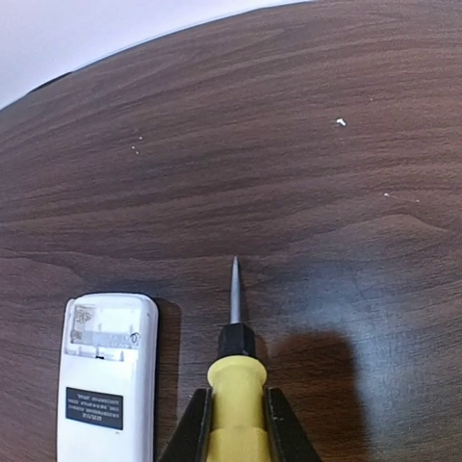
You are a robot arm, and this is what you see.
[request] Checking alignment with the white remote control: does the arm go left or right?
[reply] The white remote control? left.
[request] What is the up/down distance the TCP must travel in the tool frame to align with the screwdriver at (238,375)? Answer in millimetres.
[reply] You need 13mm up.
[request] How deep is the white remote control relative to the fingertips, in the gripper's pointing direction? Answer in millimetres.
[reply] Approx. 37mm.
